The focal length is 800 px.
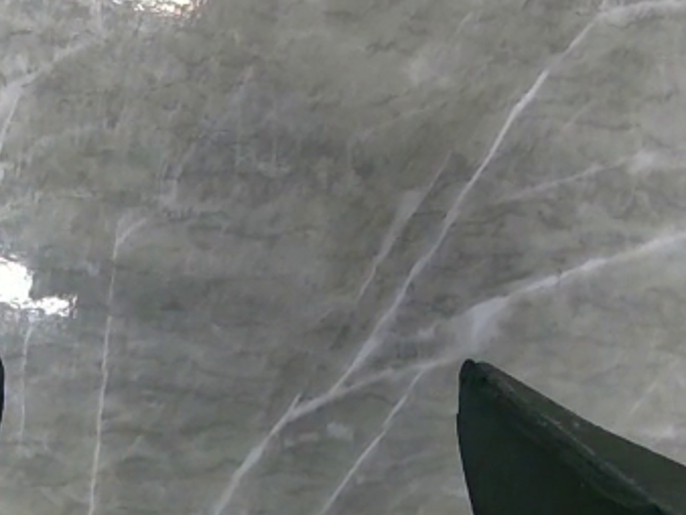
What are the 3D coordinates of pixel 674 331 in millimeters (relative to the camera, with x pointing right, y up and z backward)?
(105, -24, -264)

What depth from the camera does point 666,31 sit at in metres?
0.24

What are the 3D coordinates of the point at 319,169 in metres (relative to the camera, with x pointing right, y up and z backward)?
(-0.007, 0.025, -0.227)

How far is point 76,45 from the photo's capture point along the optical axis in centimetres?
20.5

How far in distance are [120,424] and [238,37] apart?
4.63 inches

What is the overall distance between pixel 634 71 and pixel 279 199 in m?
0.11

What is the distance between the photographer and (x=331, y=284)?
0.24m

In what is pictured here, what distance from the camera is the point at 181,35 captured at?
8.27 inches

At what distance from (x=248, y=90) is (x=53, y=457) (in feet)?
0.40

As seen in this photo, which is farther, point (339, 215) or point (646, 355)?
point (646, 355)

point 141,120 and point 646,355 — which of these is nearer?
point 141,120

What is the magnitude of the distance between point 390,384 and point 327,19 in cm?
10.9

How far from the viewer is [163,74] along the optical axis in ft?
0.69

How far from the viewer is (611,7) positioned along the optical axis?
0.767ft

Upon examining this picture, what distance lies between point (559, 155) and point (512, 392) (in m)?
0.13

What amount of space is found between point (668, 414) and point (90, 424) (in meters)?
0.19

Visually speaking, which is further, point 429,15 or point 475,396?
point 429,15

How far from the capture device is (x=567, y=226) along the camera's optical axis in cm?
24.7

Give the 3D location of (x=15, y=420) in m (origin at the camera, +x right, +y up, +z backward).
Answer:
(-0.097, -0.048, -0.225)

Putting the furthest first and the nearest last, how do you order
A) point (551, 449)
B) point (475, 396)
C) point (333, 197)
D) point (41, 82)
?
point (333, 197) > point (41, 82) > point (475, 396) > point (551, 449)

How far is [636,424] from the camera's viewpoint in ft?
0.88

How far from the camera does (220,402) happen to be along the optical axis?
0.777 ft

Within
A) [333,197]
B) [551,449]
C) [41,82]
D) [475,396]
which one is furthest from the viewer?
[333,197]
